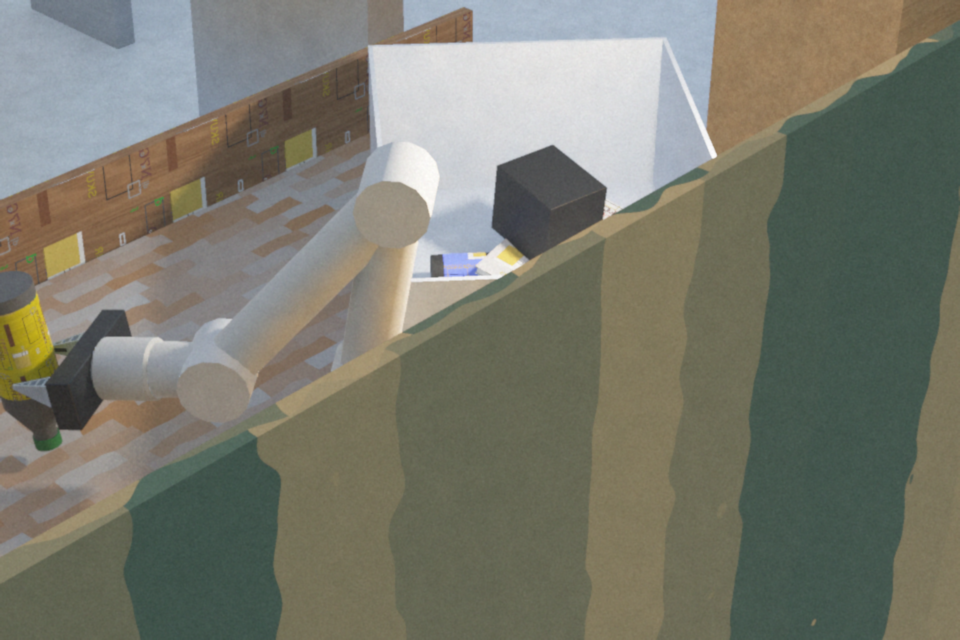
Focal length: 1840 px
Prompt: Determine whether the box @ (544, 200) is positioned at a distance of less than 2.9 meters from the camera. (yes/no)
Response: yes

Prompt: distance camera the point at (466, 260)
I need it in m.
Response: The estimated depth of the point at (466, 260) from the camera is 2.30 meters.

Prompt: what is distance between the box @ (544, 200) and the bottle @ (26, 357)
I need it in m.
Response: Straight-line distance, the box @ (544, 200) to the bottle @ (26, 357): 0.66 meters.

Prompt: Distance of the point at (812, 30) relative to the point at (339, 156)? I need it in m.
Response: A straight line from the point at (339, 156) to the point at (812, 30) would be 1.46 meters long.

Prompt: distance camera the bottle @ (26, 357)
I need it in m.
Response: By my estimate, the bottle @ (26, 357) is 1.92 meters from the camera.

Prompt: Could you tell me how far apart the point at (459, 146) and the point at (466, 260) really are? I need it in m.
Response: The distance of the point at (459, 146) from the point at (466, 260) is about 0.27 meters.

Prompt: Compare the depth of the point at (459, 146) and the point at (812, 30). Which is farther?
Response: Depth comparison of the point at (459, 146) and the point at (812, 30): the farther is the point at (812, 30).

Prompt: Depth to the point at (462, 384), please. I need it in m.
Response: The camera is separated from the point at (462, 384) by 1.34 meters.

